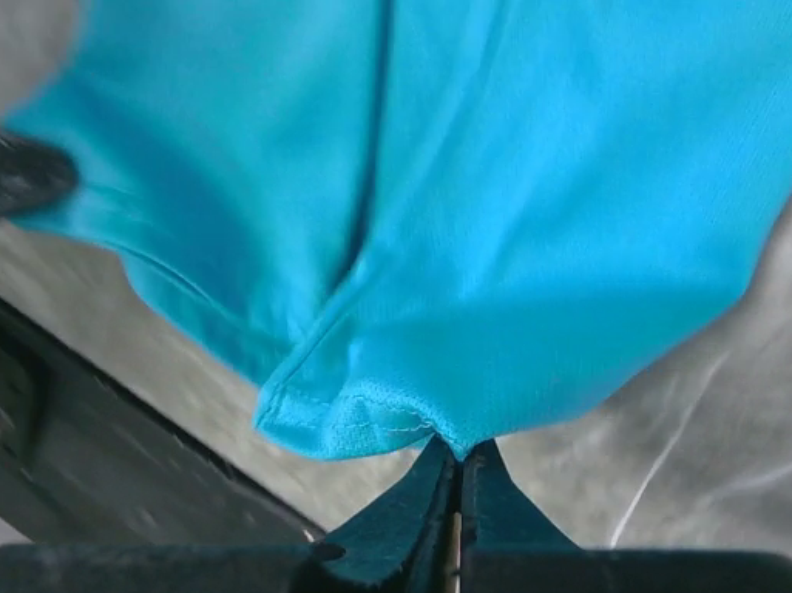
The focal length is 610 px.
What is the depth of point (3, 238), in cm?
26.8
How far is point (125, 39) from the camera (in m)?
0.199
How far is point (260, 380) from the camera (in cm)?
21.1
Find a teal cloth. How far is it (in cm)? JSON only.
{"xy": [437, 215], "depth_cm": 18.1}
